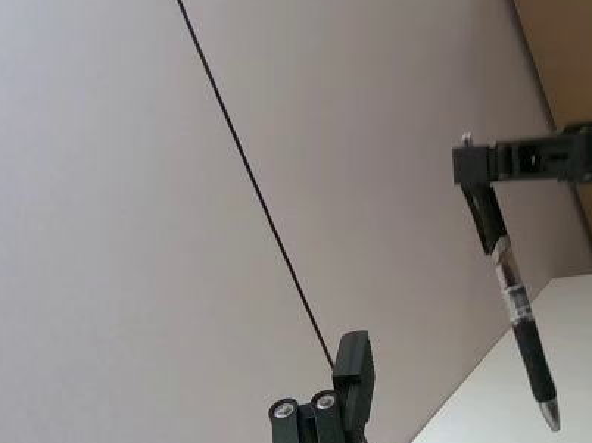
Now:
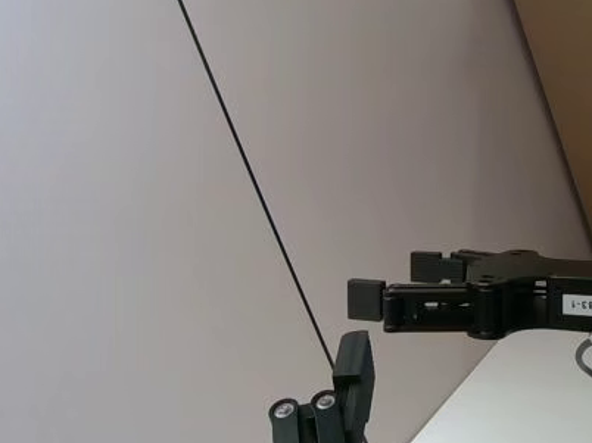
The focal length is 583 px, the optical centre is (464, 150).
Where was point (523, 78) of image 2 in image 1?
[523, 79]
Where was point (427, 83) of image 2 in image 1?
[427, 83]
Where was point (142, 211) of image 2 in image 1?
[141, 211]
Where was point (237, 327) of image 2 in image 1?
[237, 327]
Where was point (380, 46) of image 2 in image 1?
[380, 46]
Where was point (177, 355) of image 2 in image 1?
[177, 355]
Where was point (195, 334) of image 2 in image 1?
[194, 334]
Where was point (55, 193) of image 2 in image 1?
[54, 193]
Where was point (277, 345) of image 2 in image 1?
[277, 344]
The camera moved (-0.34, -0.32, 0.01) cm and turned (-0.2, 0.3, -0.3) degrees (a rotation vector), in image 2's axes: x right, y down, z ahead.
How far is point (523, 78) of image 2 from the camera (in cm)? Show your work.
Same point in image 1: (523, 79)
Lens distortion: small
Without the rotation = (523, 79) rotated by (0.2, -0.3, 0.3) degrees = (520, 77)
Disparity in x = 520 − 523 = -3 px, too small to triangulate
Depth by eye ≈ 97.7 cm
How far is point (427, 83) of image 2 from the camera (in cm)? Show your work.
Same point in image 1: (427, 83)
Lens distortion: small
Without the rotation = (427, 83) rotated by (0.2, -0.3, 0.3) degrees = (424, 81)
Disparity in x = 424 − 427 = -3 px, too small to triangulate
Depth by eye ≈ 76.8 cm
